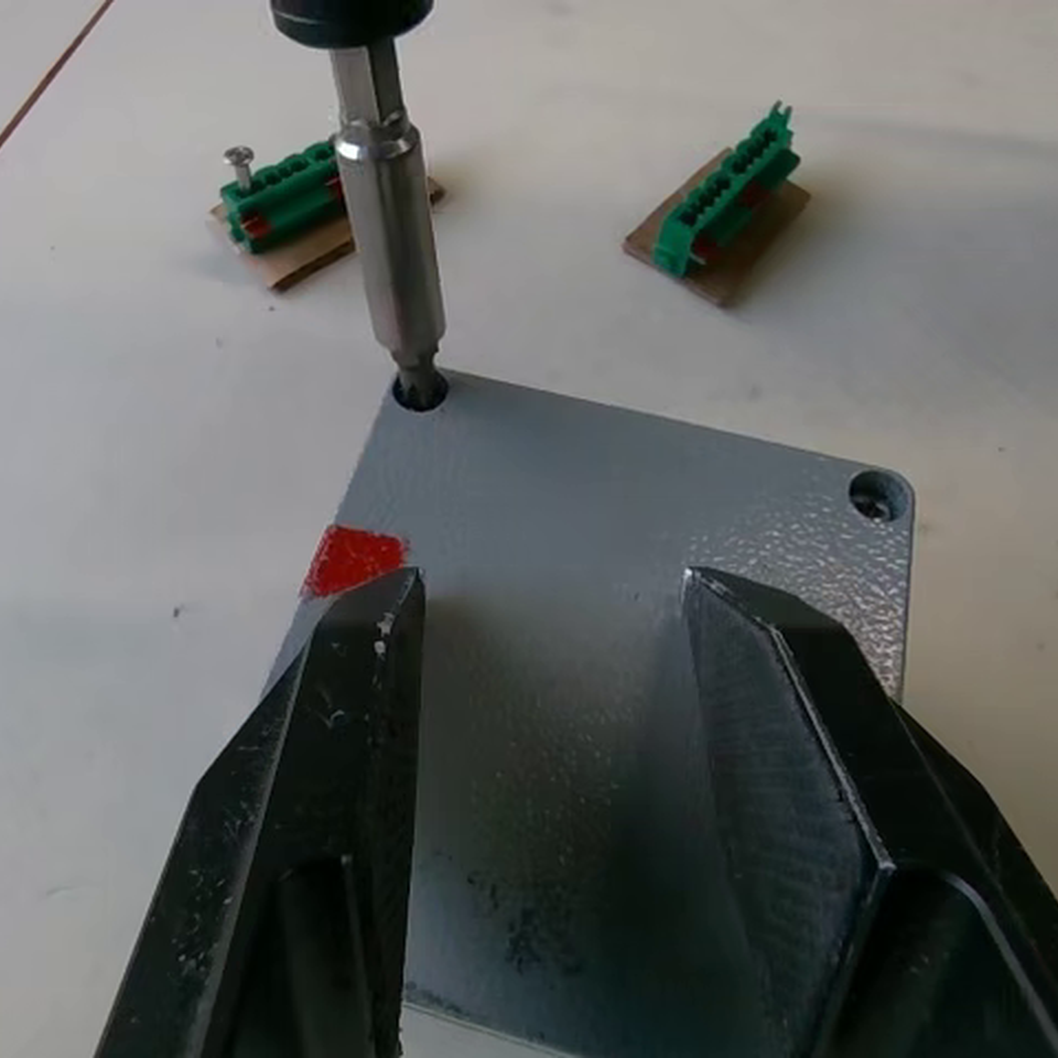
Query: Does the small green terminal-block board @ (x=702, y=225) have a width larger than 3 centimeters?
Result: No.
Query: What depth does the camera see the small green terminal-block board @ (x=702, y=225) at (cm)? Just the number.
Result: 18.9
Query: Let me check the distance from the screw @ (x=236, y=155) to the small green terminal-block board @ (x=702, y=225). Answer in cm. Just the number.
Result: 10.2
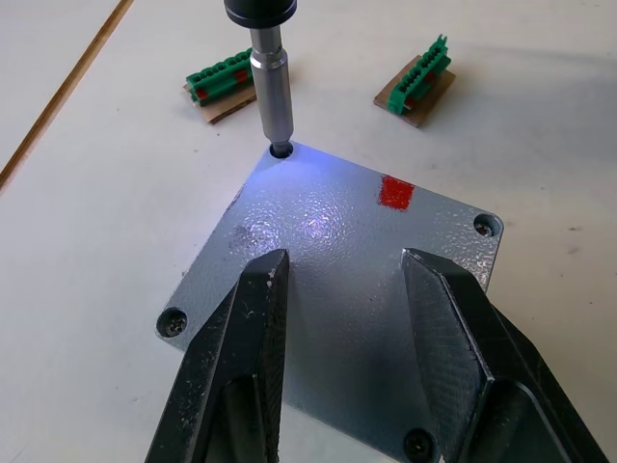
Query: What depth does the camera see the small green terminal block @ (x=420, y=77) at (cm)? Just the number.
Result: 18.4
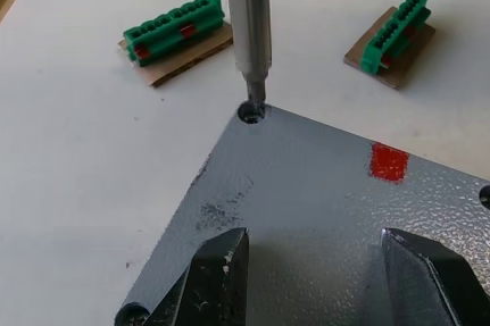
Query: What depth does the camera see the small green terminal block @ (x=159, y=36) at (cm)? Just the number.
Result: 18.3
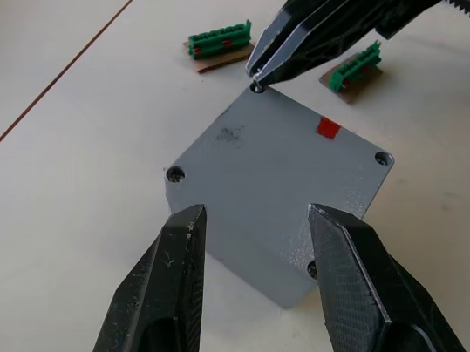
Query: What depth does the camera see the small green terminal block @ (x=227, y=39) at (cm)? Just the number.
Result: 23.7
